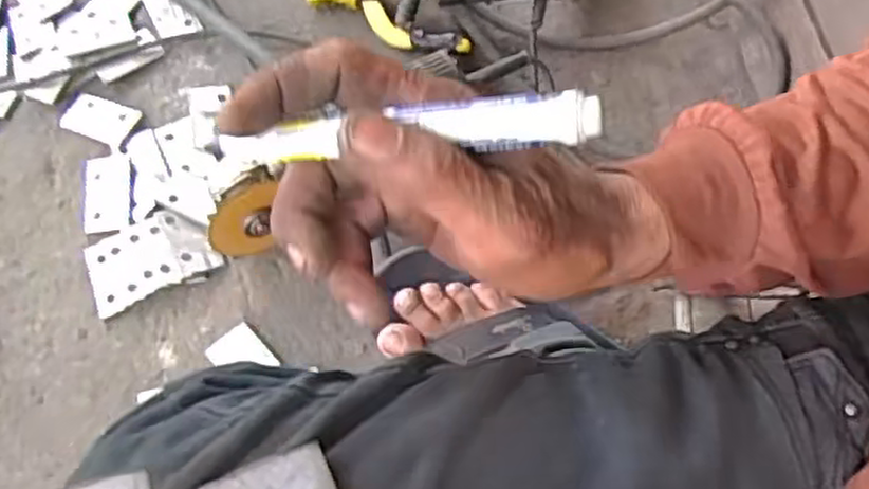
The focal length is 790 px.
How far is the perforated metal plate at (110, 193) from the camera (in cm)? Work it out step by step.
Edges: (108, 155), (106, 232)
Actual size parallel to the image plane ≈ 6.8 cm
Apparent size = √((108 - 106)² + (232 - 155)²) = 77 px
Depth = focal length × actual size / apparent size = 790 × 6.8 / 77 = 69.8 cm
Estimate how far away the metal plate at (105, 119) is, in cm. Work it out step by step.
Edges: (70, 105), (131, 132)
Actual size parallel to the image plane ≈ 6.2 cm
Apparent size = √((131 - 70)² + (132 - 105)²) = 67 px
Depth = focal length × actual size / apparent size = 790 × 6.2 / 67 = 73.1 cm
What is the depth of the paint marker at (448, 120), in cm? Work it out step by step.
Edges: (220, 149), (601, 113)
Actual size parallel to the image plane ≈ 12.1 cm
Apparent size = √((601 - 220)² + (149 - 113)²) = 383 px
Depth = focal length × actual size / apparent size = 790 × 12.1 / 383 = 25.0 cm
